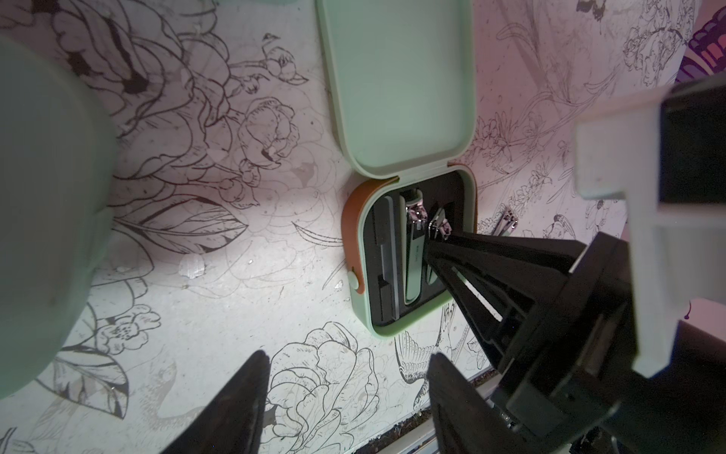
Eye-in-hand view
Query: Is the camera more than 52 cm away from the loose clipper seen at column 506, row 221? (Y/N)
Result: N
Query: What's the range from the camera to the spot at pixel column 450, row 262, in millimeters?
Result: It's 168 mm away.
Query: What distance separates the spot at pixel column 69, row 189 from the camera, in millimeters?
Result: 77 mm from the camera.
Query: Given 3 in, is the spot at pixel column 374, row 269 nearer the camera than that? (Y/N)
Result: N
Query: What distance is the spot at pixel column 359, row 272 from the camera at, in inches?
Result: The depth is 6.4 in.
